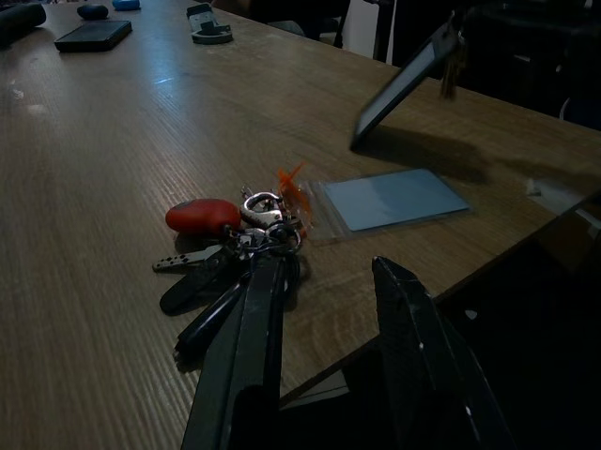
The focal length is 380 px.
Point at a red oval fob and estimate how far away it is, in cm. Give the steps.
Location: (205, 216)
Endpoints: (165, 217), (239, 217)
Apparent span = 239 - 165 = 74 px
Physical span ~ 4.4 cm
Depth = focal length * physical span / apparent span = 380 * 4.4 / 74 = 22.6 cm
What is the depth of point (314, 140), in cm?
33.1
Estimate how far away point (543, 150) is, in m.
0.326
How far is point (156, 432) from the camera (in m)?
0.142
